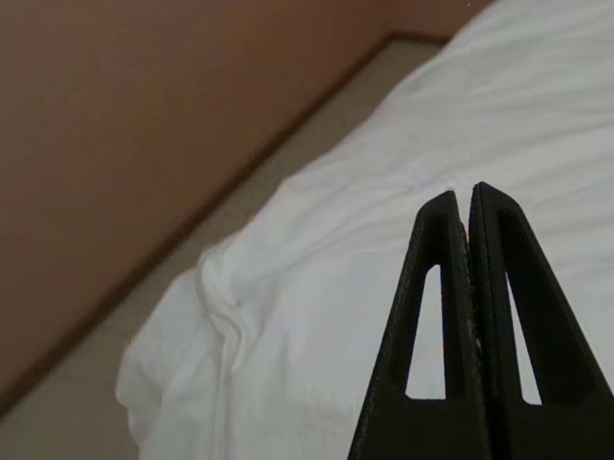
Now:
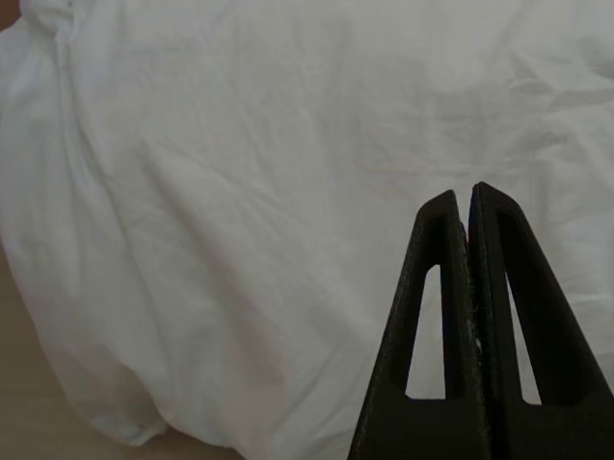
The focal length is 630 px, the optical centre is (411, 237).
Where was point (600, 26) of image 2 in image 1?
out of view
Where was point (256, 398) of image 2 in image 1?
out of view
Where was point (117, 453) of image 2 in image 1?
out of view
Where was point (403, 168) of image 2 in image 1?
out of view
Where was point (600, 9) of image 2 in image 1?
out of view
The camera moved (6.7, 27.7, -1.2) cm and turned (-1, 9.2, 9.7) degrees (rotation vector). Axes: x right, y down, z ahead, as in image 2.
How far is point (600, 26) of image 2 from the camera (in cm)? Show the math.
In image 1: out of view, so can't triangulate
Estimated depth ≈ 41.1 cm
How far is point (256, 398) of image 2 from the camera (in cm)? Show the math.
In image 1: out of view, so can't triangulate
Estimated depth ≈ 48.2 cm
